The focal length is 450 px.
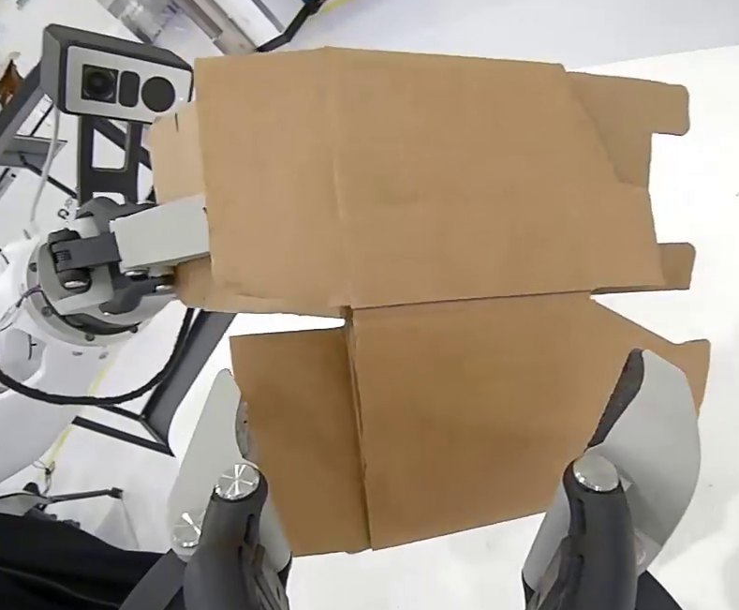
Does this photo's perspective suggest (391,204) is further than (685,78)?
No

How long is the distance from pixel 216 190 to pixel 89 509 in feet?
9.209

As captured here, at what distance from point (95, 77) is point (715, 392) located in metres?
0.356

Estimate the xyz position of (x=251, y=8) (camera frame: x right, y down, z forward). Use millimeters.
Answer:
(-1028, -2491, 4203)

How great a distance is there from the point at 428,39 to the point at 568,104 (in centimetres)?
287.4

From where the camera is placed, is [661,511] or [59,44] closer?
[661,511]

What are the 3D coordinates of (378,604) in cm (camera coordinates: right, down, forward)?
(0.1, 21.7, 30.1)

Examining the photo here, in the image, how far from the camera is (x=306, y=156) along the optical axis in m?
0.145

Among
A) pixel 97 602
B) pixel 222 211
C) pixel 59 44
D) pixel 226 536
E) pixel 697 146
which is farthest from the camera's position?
pixel 97 602

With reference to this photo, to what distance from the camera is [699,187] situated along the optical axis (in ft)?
0.998

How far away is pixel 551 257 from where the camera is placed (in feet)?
0.494

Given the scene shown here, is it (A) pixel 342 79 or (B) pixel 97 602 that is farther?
(B) pixel 97 602

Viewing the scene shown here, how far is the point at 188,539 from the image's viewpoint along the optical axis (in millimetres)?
80

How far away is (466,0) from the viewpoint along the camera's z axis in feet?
8.463

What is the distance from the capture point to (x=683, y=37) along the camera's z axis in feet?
4.483

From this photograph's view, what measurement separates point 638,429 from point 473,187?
94 mm

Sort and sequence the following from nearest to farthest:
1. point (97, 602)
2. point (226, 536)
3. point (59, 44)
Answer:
point (226, 536), point (59, 44), point (97, 602)

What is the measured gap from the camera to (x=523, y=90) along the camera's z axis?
0.506 ft

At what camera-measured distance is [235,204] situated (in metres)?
0.141

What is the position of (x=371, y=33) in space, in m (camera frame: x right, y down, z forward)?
(-0.016, -1.873, 3.359)

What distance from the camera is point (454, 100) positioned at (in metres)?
0.152

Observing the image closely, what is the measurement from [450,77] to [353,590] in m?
0.340

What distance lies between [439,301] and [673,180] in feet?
0.940
